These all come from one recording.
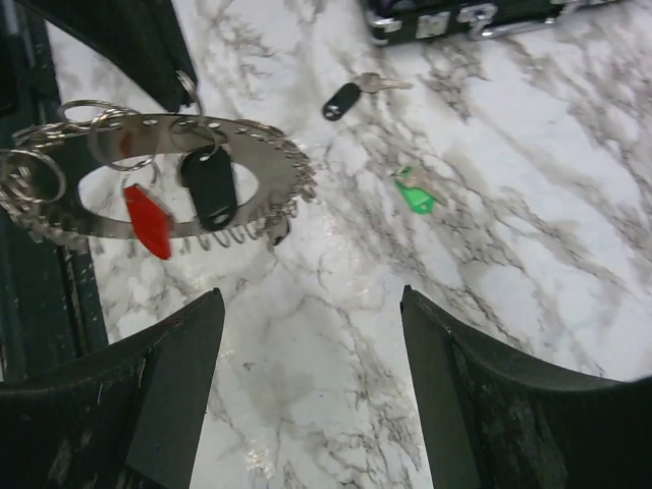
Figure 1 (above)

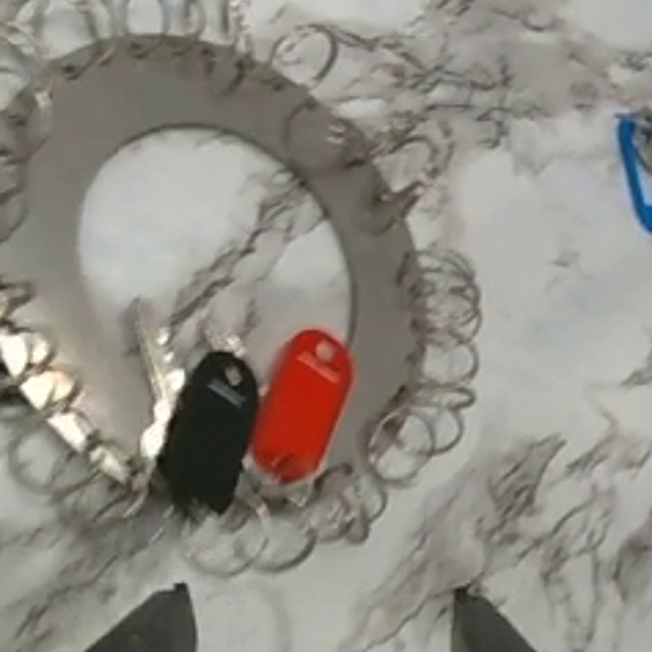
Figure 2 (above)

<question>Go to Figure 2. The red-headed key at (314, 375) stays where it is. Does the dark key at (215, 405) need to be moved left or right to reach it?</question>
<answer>Right</answer>
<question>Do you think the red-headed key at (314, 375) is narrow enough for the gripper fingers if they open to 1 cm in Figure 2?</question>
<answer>No</answer>
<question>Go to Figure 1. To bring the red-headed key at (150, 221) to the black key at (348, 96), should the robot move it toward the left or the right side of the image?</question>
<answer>Right</answer>
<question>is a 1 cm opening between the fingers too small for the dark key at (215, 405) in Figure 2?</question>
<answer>Yes</answer>
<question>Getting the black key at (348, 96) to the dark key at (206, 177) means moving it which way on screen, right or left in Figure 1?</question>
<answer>Left</answer>
